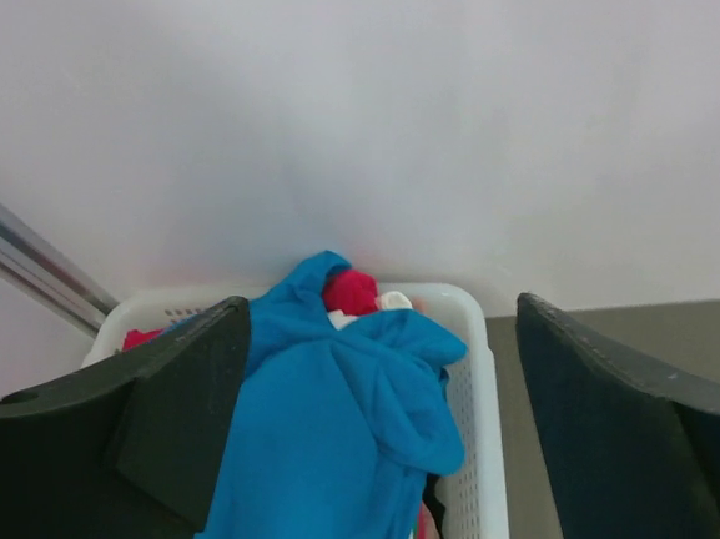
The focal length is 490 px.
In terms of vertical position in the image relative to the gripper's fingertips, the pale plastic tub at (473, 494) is further down.
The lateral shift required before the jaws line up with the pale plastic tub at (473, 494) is 0.066 m right.
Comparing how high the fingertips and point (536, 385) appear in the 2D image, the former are higher.
